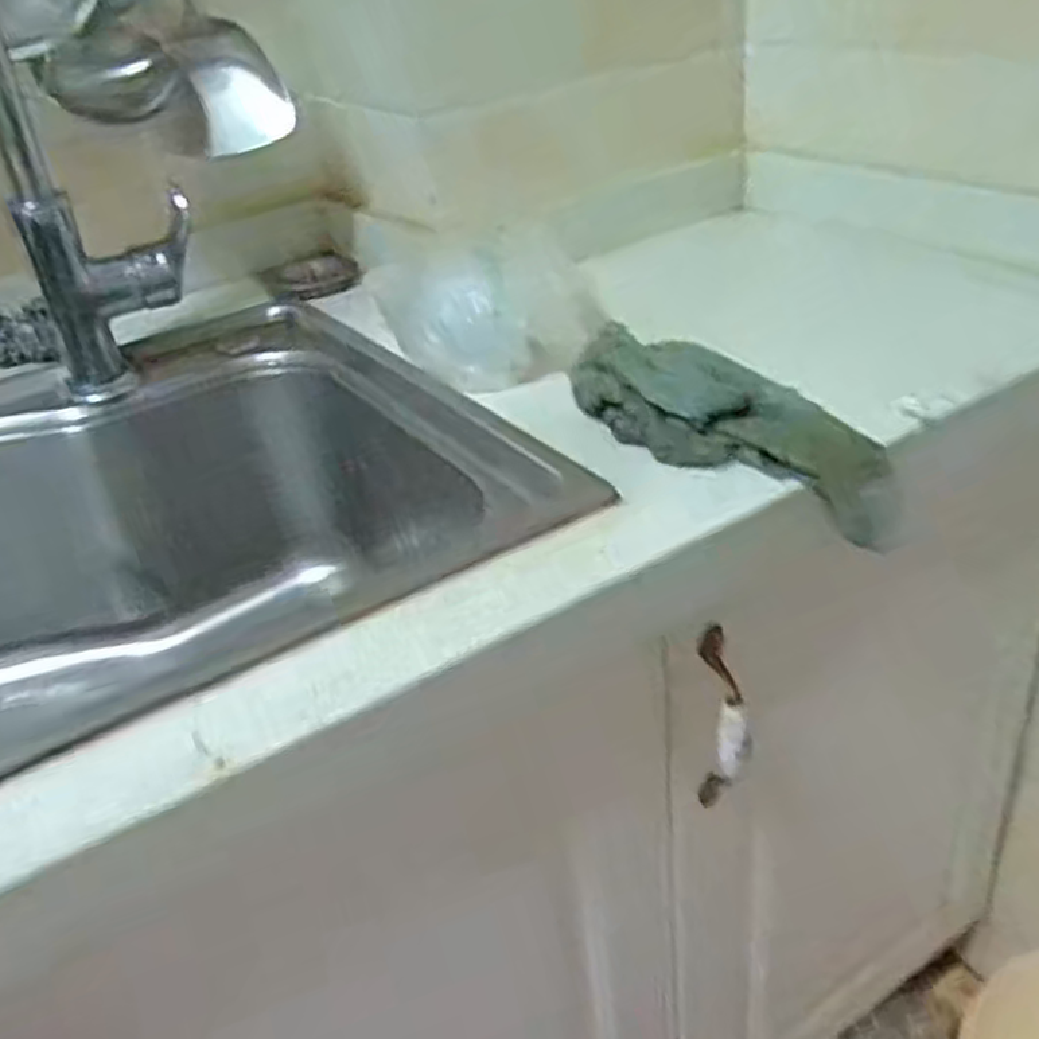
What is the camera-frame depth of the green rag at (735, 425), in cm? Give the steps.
Opposite edges: (576, 362), (898, 516)
Actual size across the view ≈ 19.0 cm
Size in pixels = √((898 − 576)² + (516 − 362)²) = 357 px
Focal length ≈ 1000 px
Depth = focal length × actual size ÷ size in pixels = 1000 × 19.0 ÷ 357 = 53.2 cm
